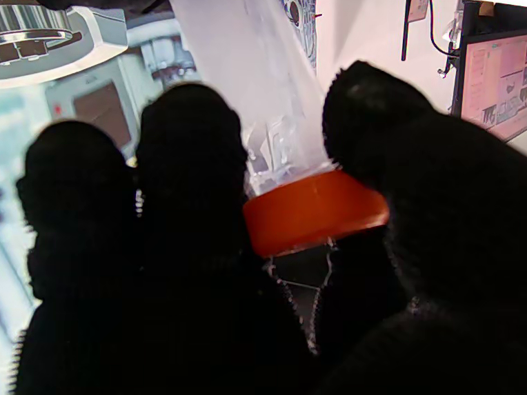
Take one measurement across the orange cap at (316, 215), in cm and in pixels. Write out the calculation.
Physical span ≈ 1.6 cm
Opposite edges: (304, 177), (325, 243)
Span in the image = √((325 − 304)² + (243 − 177)²) = 69 px
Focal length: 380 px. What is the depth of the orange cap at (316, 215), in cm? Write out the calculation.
Distance = focal length × physical span / span in the image = 380 × 1.6 / 69 = 8.8 cm
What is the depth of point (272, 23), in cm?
12.6
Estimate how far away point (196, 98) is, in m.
0.09
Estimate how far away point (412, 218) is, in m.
0.06
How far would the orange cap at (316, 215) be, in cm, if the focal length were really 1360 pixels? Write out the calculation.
Distance = focal length × physical span / span in the image = 1360 × 1.6 / 69 = 31.5 cm
